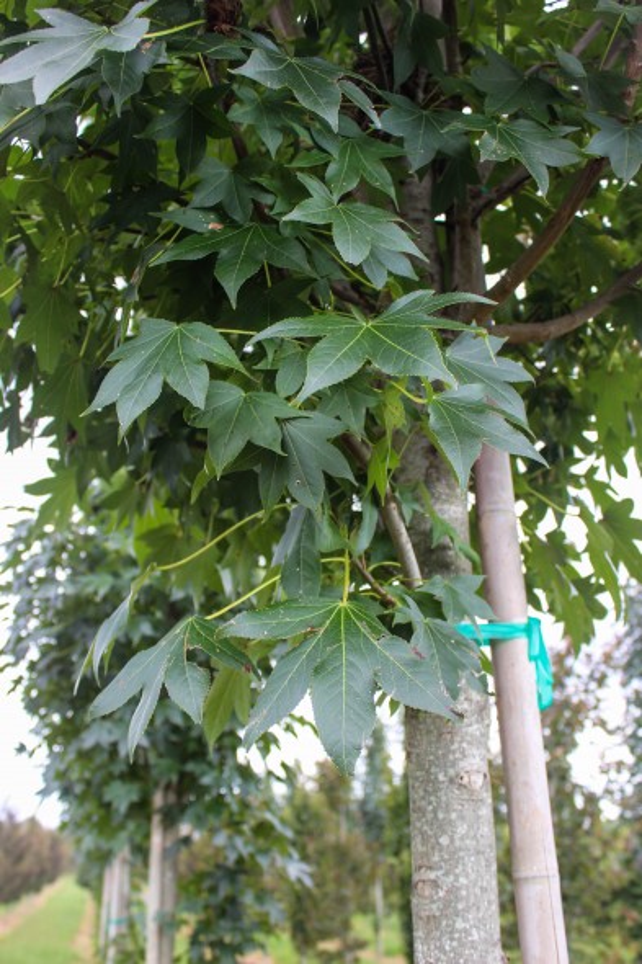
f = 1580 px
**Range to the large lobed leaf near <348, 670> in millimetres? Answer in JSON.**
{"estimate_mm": 933}

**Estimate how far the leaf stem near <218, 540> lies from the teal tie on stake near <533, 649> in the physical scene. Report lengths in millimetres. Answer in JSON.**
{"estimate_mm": 249}

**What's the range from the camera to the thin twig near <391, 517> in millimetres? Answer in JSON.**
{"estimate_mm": 1119}

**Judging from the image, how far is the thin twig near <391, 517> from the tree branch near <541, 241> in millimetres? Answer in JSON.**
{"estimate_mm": 226}

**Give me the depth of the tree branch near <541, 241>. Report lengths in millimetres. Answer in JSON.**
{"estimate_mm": 1133}

